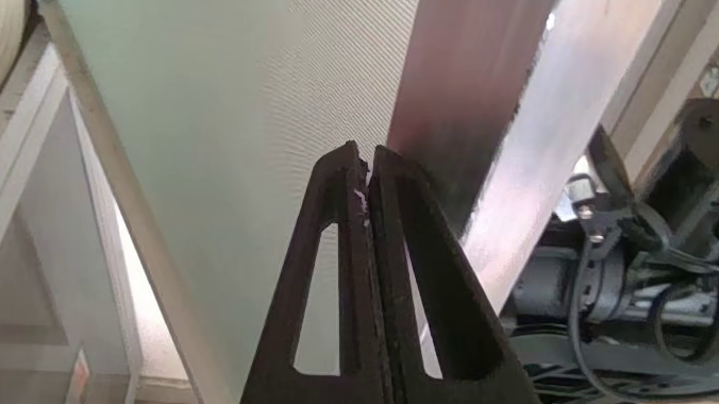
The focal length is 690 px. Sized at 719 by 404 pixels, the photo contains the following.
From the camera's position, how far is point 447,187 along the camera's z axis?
13.7 cm

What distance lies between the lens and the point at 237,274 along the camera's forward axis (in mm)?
285

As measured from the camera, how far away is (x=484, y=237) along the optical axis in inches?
5.43

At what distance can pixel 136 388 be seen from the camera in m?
1.283

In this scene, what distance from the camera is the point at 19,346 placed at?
64.6cm

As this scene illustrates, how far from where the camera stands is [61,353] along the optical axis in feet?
2.574

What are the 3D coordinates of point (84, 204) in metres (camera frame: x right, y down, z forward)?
(-0.348, 0.003, 0.853)

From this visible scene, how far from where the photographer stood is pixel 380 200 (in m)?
0.128

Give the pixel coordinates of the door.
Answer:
(258,21)

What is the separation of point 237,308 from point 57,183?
0.535m

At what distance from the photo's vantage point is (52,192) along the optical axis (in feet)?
2.380

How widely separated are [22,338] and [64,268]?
0.139 m

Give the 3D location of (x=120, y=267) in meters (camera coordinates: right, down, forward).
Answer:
(-0.358, 0.098, 1.016)
